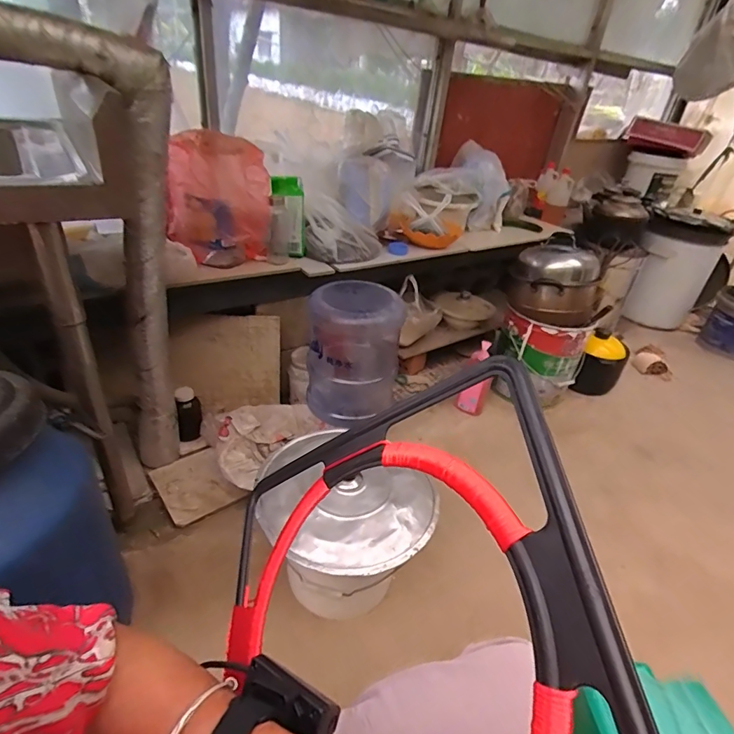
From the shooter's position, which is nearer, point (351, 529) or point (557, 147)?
point (351, 529)

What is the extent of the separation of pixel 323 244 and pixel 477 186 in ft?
2.147

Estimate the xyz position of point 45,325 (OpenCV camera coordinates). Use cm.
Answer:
(-70.0, -9.1, 97.2)

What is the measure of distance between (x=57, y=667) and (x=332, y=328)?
877 millimetres

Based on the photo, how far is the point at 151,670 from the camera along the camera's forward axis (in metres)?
0.296

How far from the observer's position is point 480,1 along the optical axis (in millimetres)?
1434

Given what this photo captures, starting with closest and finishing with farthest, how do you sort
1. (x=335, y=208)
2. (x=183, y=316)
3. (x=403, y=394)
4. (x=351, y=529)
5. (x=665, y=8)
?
(x=351, y=529), (x=183, y=316), (x=335, y=208), (x=403, y=394), (x=665, y=8)

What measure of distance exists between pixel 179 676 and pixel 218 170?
0.994 m

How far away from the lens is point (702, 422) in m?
1.619

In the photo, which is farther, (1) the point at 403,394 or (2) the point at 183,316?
(1) the point at 403,394

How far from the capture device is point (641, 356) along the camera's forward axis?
6.242 feet

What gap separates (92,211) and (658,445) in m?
1.684

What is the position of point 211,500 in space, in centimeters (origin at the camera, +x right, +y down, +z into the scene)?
(-39.7, 34.0, 113.9)

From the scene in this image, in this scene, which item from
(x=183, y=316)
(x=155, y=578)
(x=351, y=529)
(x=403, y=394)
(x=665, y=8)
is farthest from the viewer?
(x=665, y=8)

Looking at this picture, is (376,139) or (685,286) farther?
(685,286)

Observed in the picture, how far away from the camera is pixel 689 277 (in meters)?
2.127

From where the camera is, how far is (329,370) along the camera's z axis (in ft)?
3.988

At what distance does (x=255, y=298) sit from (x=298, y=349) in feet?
0.783

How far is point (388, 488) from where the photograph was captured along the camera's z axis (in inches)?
33.10

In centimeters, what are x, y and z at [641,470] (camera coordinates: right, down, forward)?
(84.5, 31.8, 137.7)

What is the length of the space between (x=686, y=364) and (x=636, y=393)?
478mm

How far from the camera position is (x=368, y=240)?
4.244ft

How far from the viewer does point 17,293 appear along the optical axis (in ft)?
2.991
